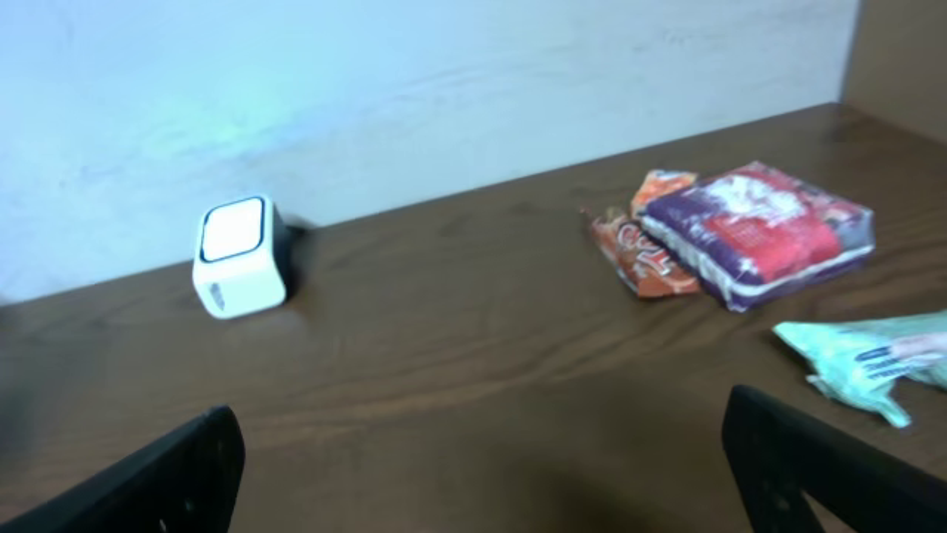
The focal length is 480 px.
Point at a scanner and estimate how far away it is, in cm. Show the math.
Pixel: (237, 259)
Edges: (241, 200), (241, 316)
Apparent size = 316 - 200 = 116 px
Actual size ~ 13.2 cm
Distance from the camera = focal length * actual size / apparent size = 480 * 13.2 / 116 = 54.6 cm
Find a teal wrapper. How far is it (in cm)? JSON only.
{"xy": [873, 363], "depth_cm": 28.5}
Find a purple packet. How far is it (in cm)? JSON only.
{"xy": [770, 215], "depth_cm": 38.3}
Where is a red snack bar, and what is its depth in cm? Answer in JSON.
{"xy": [642, 253], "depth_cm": 42.5}
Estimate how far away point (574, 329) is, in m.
0.412
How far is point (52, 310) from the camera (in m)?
0.637
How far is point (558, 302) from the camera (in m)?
0.443
